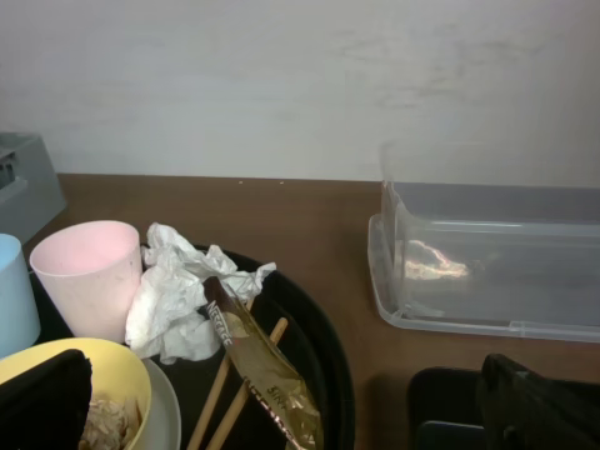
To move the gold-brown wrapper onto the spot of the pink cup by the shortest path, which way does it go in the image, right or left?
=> Left
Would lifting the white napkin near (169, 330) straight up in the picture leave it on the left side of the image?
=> Yes
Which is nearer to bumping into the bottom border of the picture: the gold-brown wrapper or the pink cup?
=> The gold-brown wrapper
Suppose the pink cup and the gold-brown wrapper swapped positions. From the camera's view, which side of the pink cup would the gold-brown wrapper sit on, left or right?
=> Left
